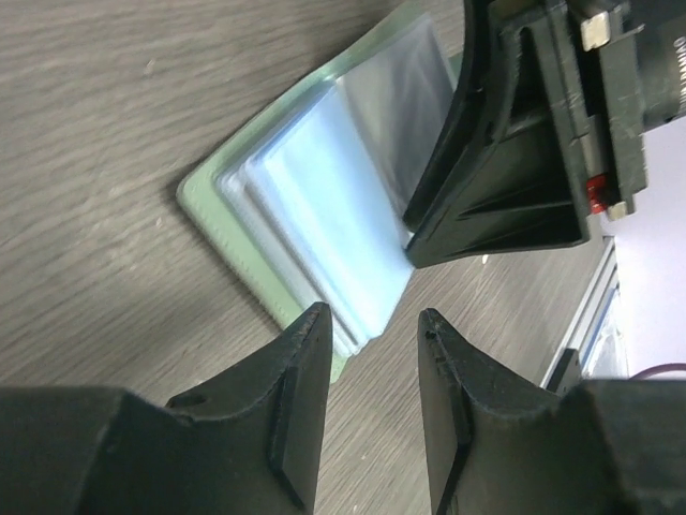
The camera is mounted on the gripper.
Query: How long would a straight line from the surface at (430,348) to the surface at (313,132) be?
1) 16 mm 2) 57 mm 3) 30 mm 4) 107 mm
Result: 4
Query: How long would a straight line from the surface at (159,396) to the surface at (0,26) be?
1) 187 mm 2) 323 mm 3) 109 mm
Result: 3
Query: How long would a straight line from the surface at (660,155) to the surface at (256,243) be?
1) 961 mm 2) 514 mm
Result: 2
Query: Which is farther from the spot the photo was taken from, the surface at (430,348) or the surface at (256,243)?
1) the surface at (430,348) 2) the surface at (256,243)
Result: 2
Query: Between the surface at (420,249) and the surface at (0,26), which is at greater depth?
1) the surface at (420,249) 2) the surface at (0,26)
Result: 1
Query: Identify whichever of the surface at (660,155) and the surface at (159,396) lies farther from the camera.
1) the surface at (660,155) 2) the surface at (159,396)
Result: 1
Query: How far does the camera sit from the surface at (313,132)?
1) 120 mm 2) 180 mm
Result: 2
